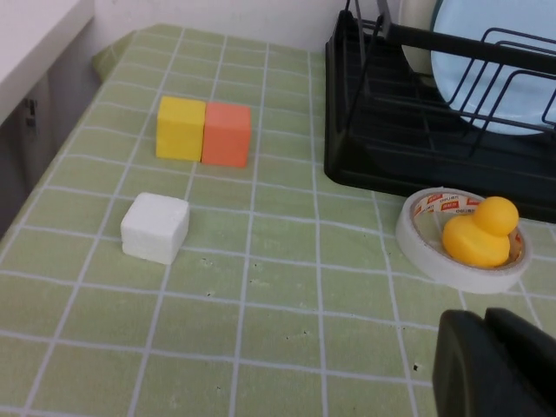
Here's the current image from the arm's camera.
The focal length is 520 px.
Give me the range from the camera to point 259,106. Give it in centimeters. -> It's roughly 50.8 cm from the lens.
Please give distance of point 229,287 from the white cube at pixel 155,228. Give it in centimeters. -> Roughly 5.9 cm in a straight line.
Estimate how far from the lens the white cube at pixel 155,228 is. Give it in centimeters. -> 31.9 cm.
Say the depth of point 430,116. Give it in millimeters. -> It's roughly 496 mm from the lens.
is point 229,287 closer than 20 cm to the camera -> no
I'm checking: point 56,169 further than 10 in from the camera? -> yes
